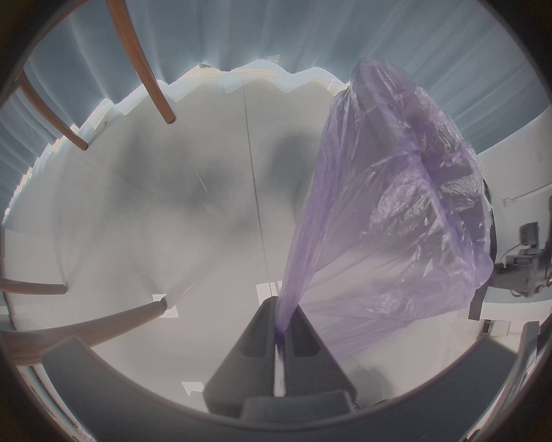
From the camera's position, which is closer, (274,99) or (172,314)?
(172,314)

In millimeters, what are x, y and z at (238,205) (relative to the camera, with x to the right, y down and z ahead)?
(-70, -29, 270)

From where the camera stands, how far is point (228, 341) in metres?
0.213

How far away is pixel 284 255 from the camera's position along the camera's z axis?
267 millimetres

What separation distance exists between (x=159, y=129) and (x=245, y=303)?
0.434m

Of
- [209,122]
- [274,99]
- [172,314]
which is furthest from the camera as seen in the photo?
[274,99]

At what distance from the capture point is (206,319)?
21.8 centimetres

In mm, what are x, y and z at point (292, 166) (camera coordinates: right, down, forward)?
(35, -118, 305)

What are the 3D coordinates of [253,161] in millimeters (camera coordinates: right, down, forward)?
(-47, -122, 290)

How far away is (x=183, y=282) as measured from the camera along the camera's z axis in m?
0.228

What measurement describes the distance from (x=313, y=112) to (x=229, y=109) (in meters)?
0.225

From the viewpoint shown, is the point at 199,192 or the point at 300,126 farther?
the point at 300,126

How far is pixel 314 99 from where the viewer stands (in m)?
0.365

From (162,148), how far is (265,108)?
0.265m

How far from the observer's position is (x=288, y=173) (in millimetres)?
300

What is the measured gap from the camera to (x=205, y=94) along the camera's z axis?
306mm

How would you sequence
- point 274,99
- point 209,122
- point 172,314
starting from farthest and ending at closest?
point 274,99
point 209,122
point 172,314

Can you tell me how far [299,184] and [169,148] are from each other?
0.298m

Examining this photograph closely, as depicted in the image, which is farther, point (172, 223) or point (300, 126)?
point (300, 126)

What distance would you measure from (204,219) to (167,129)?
0.835 feet

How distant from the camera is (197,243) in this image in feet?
0.808

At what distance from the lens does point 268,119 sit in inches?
12.52

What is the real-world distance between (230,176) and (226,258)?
0.155 metres
